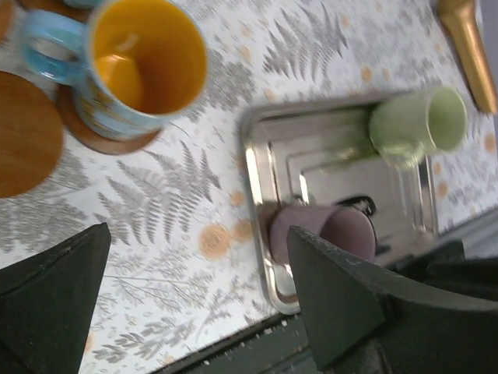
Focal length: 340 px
the tray at [315, 164] separation from fingertips	34 cm
gripper tip distance to the pale green cup at [419, 121]	40 cm
the mauve cup at [338, 222] z distance from camera	39 cm
the mauve cup at [338, 222] horizontal side vs hand	right
